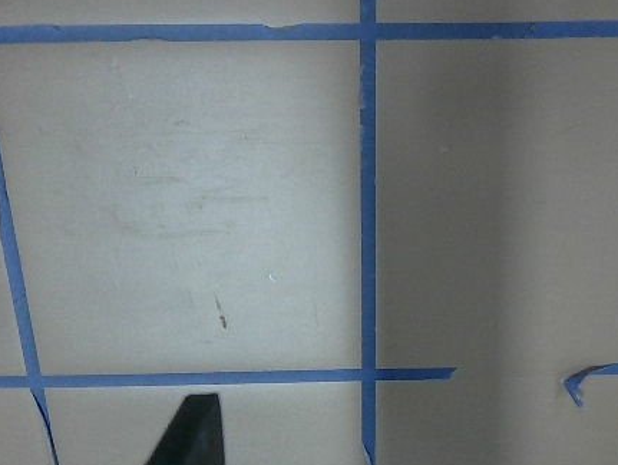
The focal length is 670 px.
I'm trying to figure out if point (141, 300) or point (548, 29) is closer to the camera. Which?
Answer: point (548, 29)
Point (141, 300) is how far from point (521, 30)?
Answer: 308 mm
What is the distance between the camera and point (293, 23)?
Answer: 412 mm
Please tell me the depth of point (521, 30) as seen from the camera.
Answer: 404 mm
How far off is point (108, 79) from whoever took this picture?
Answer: 430 mm
